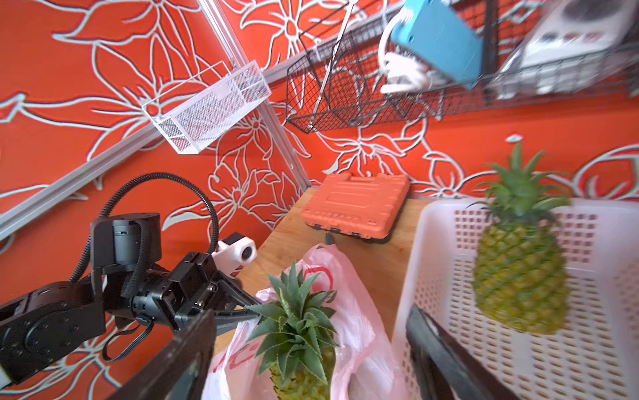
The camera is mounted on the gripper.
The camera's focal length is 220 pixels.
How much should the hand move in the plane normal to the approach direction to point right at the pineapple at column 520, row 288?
272 millimetres right / 145 millimetres down.

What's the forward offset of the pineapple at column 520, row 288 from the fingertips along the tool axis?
152 millimetres.

